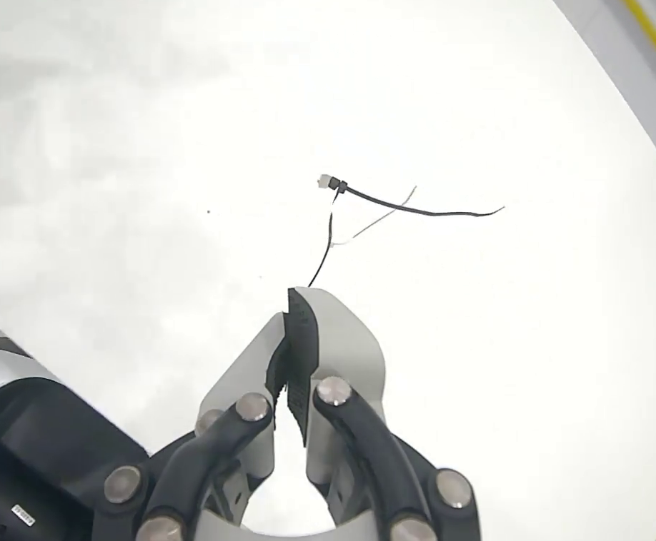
how far away is point <182, 365> from the camera in this shot
(Unit: millimeters)
238 mm

Give me the depth of point <460, 497>. (Unit: millimeters)
65 mm

I'm trying to tell which is farther from the camera, point <649, 109> or point <175, 151>.
Point <649, 109>

Estimate depth: point <253, 305>. (Unit: millimeters)
259 mm

